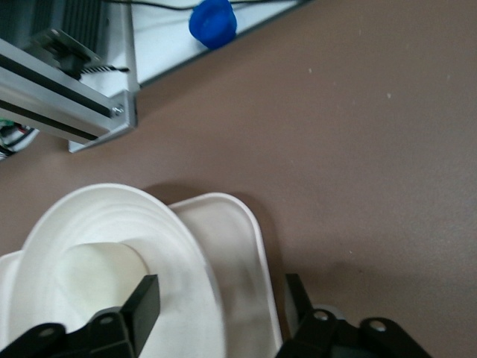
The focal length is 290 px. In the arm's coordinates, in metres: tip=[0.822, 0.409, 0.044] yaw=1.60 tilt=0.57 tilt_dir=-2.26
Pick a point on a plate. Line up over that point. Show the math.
Plate: at (101, 212)
Spot straight below the gripper: (242, 280)
Gap right in the image ≈ -0.118 m
Gap up in the image ≈ 0.050 m
Image right, in the arm's axes = (cos(yaw), sin(yaw)) = (cos(1.60), sin(1.60)) = (-0.029, 1.000)
Image up, in the arm's axes = (-sin(yaw), cos(yaw)) = (-1.000, -0.029)
Move = gap right × image right + gap up × image up = -0.118 × (-0.029, 1.000) + 0.050 × (-1.000, -0.029) = (-0.047, -0.119) m
Target = tip + move = (0.822, 0.409) + (-0.047, -0.119) = (0.775, 0.290) m
Distance to move = √((-0.047)² + (-0.119)²) = 0.128 m
Lined up already (within 0.02 m)? 0.128 ≥ 0.02, so no
